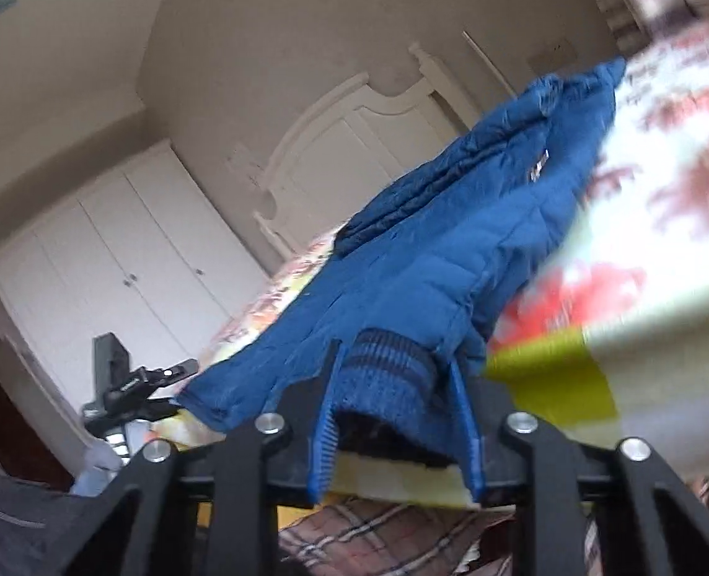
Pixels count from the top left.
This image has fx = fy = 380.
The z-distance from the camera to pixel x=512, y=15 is 98.7 centimeters.
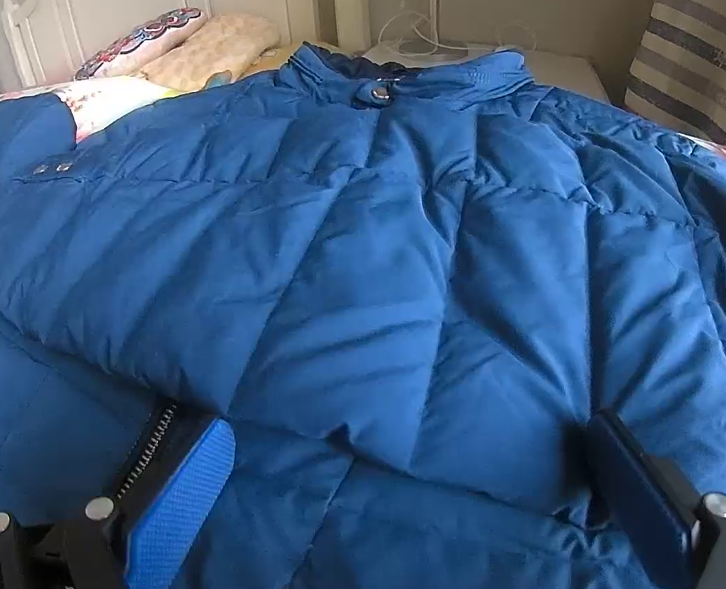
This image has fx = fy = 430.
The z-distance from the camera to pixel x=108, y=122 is 37.9 centimeters.
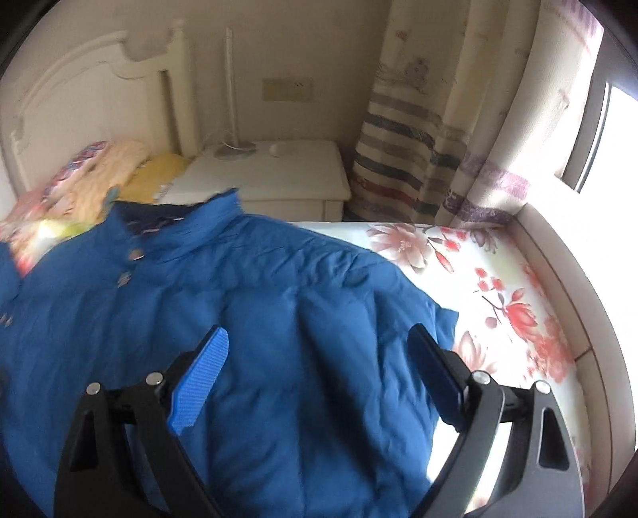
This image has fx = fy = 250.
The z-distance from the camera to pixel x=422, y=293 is 18.9 centimeters.
